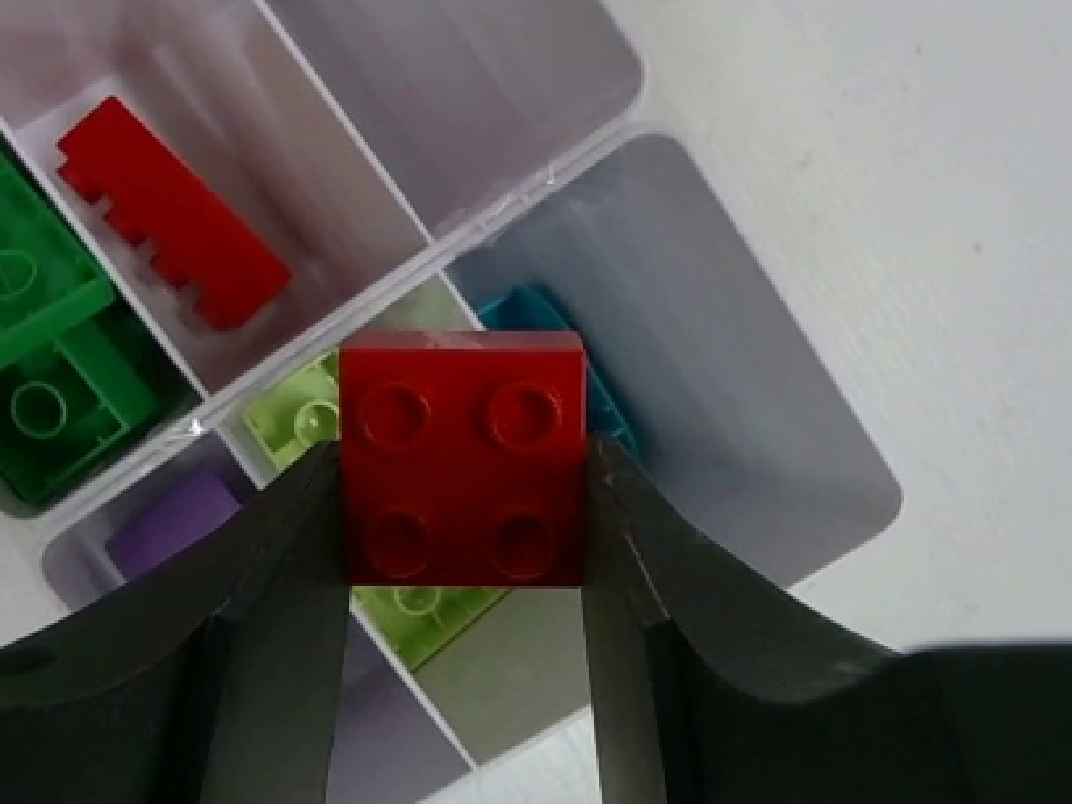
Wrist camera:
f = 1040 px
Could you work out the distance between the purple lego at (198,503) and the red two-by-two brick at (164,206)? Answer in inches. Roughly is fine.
approximately 3 in
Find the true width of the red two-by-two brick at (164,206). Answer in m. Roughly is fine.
approximately 0.02 m
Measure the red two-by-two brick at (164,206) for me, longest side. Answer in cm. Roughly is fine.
approximately 6 cm
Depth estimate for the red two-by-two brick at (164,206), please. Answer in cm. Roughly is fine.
approximately 26 cm
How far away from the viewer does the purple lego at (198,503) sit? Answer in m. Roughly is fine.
approximately 0.26 m
